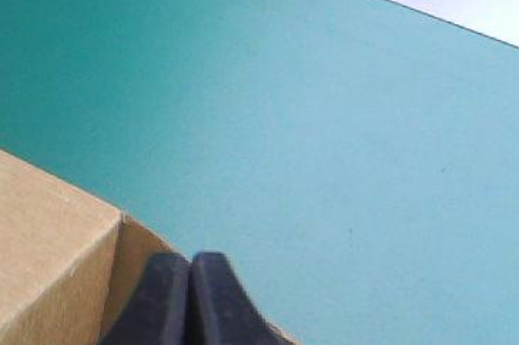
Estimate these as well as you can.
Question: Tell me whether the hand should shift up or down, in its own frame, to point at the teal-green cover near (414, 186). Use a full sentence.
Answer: For pointing at the teal-green cover near (414, 186), the required vertical shift in the gripper's own frame is down.

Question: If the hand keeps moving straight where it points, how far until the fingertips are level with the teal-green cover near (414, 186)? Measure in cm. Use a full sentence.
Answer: Along the tool axis, the teal-green cover sits beyond the tool tip by 35.4cm.

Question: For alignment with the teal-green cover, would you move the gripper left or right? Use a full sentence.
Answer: Aligning the TCP with the teal-green cover requires a shift to the right.

